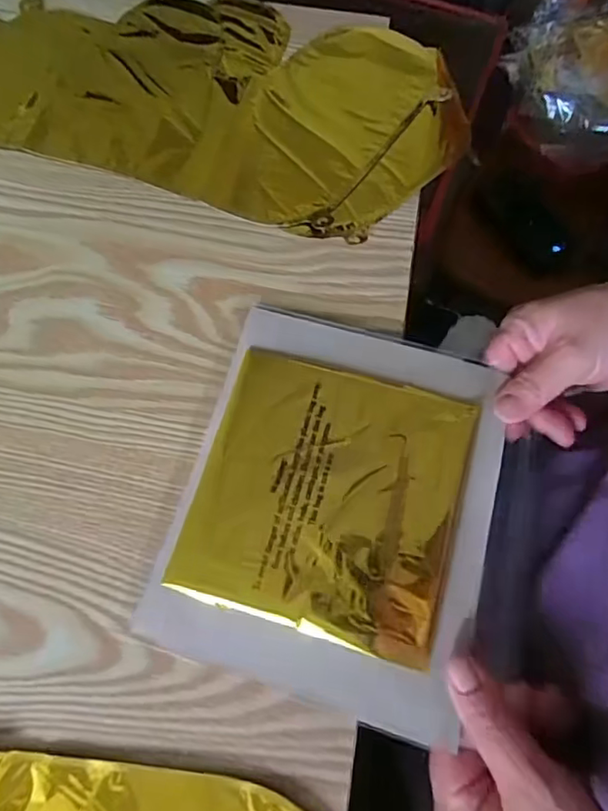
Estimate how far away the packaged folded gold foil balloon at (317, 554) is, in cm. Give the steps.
Endpoints: (427, 347), (297, 696)
Actual span ~ 20.3 cm
Span in pixels = sqrt((427 - 297)**2 + (696 - 347)**2) = 372 px
Focal length ~ 560 px
Distance from the camera = focal length * actual span / span in pixels = 560 * 20.3 / 372 = 30.6 cm
